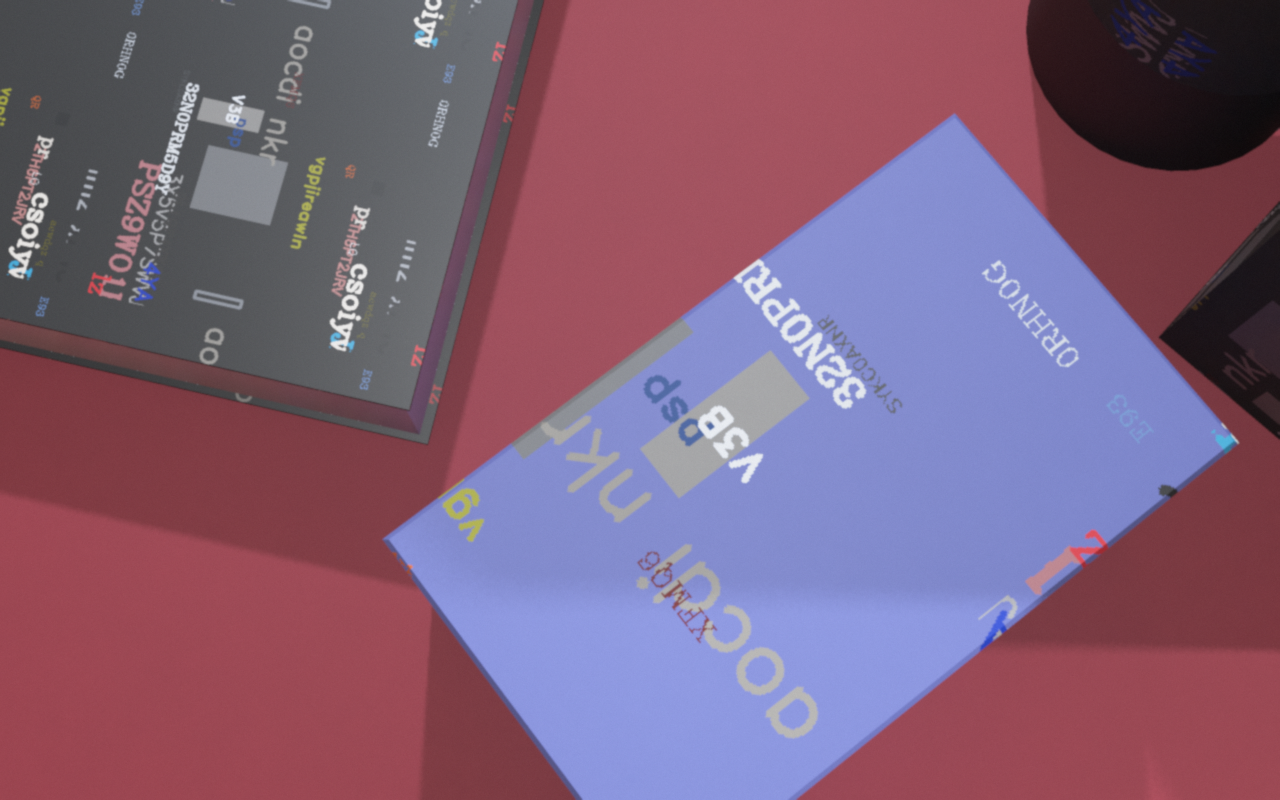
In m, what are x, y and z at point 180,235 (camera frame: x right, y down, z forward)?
(-0.085, -0.031, 0.327)

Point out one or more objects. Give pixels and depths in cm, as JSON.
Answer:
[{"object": "box", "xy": [811, 492], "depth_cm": 27.4}]

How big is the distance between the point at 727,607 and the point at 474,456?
0.10 m

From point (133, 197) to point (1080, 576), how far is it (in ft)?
0.64

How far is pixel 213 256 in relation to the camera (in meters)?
0.33

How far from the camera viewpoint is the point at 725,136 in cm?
36.6

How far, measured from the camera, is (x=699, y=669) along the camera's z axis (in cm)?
26.7

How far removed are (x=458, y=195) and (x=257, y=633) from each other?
9.4 cm

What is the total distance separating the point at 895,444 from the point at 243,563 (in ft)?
0.46

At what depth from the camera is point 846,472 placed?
0.901 ft

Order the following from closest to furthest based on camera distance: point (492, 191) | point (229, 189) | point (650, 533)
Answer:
point (650, 533) → point (229, 189) → point (492, 191)

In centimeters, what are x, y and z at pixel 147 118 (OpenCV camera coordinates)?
(-9.3, -5.3, 33.2)

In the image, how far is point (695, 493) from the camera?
0.27 m

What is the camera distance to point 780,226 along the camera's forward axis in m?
0.36

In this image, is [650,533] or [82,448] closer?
[650,533]

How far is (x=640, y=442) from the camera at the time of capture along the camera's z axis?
27.5 cm

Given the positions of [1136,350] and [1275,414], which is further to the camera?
[1275,414]

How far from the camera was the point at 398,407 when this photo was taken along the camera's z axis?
320 mm
